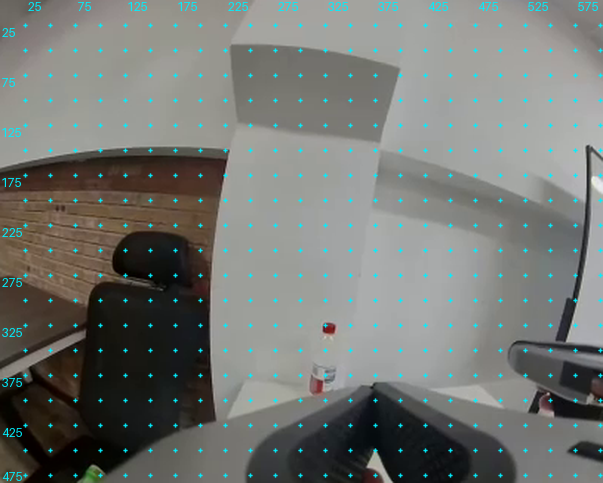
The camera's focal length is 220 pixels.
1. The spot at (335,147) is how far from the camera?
Approximately 57.7 cm.
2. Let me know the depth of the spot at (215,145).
Approximately 67.2 cm.
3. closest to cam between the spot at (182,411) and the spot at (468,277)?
The spot at (468,277).
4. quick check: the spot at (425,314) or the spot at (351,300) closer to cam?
The spot at (351,300).
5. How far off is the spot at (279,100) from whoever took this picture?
Approximately 54.3 cm.
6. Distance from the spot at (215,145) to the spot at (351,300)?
Approximately 60.1 cm.
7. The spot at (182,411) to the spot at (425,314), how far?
Approximately 115.8 cm.
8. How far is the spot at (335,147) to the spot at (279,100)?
Approximately 18.7 cm.
